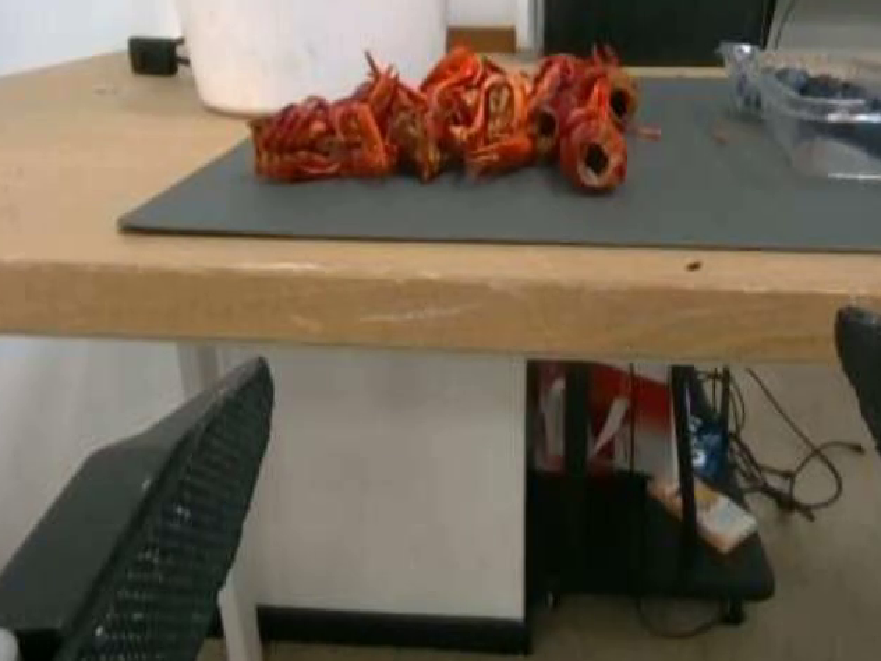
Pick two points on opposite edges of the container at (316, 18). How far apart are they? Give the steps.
Physical size ~ 19.0 cm
Opposite edges: (181, 23), (446, 15)
Size in the image = sqrt((446 - 181)**2 + (23 - 15)**2) = 265 px
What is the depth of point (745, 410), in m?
1.748
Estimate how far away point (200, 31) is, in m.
0.475
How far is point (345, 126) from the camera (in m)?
0.341
